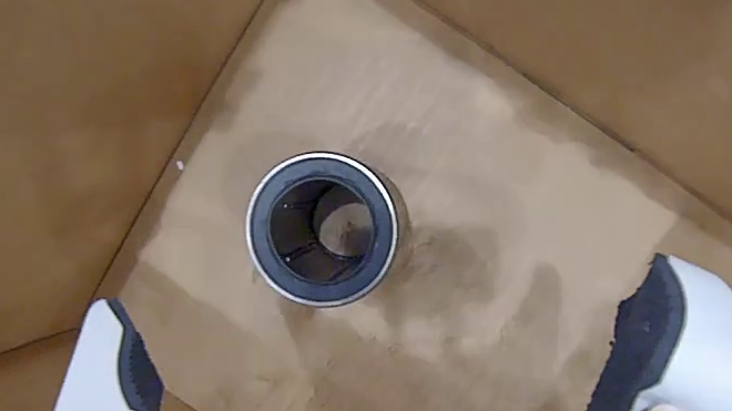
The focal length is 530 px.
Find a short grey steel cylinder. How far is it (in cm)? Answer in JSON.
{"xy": [326, 225], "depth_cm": 24.2}
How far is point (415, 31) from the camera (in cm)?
22.6
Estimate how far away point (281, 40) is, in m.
0.232
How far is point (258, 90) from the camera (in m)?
0.236
